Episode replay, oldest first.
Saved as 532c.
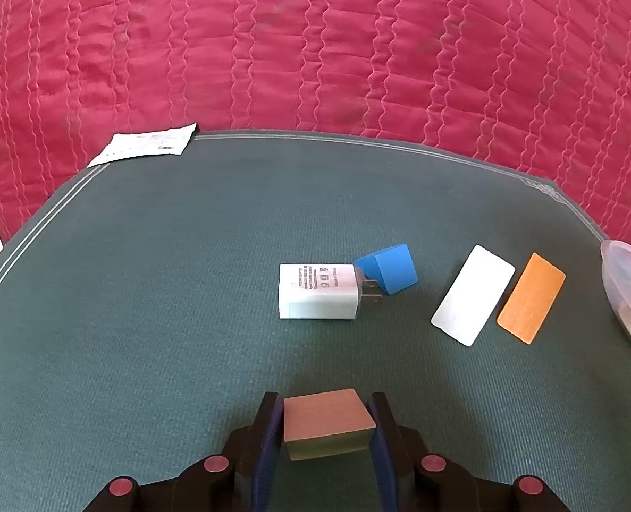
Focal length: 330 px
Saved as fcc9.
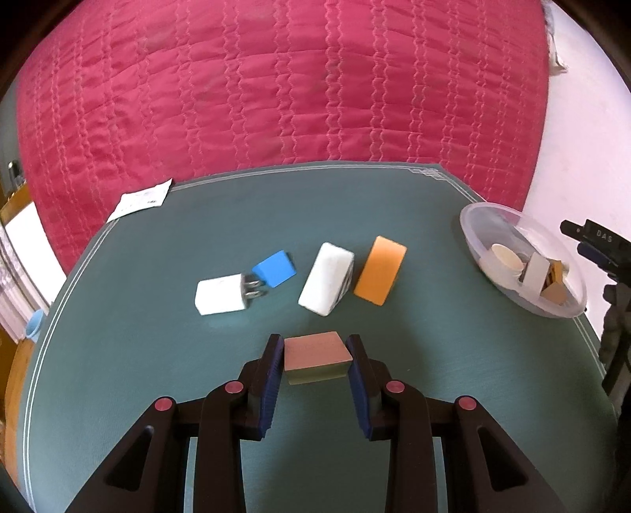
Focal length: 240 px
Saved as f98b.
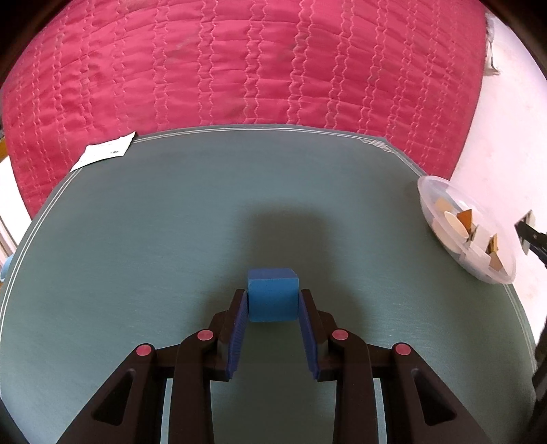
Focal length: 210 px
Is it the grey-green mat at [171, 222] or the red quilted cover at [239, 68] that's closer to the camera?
the grey-green mat
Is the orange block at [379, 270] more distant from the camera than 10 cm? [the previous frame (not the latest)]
yes
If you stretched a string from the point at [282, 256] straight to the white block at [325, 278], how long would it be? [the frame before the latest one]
approximately 5.4 cm
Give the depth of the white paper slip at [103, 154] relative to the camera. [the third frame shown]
approximately 29.7 cm
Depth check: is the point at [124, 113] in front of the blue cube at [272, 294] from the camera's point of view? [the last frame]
no
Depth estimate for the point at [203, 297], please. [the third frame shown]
approximately 14.5 cm
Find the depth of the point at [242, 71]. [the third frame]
approximately 33.6 cm
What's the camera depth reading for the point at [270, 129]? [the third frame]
approximately 40.5 cm
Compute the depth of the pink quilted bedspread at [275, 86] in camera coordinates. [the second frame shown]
approximately 37.0 cm
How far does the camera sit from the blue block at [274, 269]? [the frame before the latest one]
approximately 23.2 cm
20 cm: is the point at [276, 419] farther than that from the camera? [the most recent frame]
no
